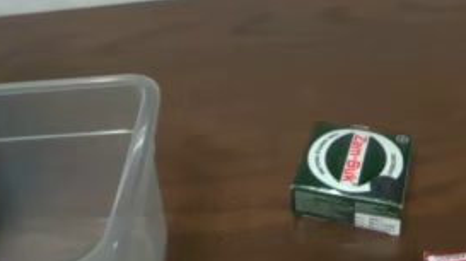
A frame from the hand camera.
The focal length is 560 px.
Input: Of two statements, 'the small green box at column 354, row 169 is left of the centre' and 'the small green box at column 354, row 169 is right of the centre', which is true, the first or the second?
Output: The second.
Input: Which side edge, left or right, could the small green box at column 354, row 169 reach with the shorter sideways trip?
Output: Right.
